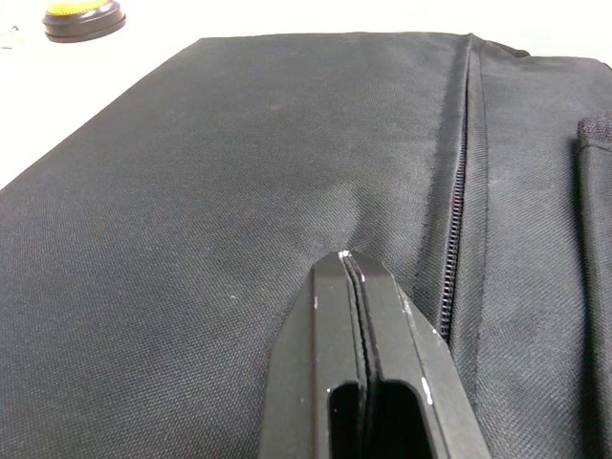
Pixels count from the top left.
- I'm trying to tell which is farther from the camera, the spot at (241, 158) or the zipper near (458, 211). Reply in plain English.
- I think the spot at (241, 158).
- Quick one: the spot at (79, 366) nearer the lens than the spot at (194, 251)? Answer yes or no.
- Yes
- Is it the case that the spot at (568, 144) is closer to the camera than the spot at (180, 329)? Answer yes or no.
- No
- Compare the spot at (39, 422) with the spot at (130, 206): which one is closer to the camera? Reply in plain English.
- The spot at (39, 422) is nearer the lens.
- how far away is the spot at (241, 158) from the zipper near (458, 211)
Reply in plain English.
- 8.4 cm or so.
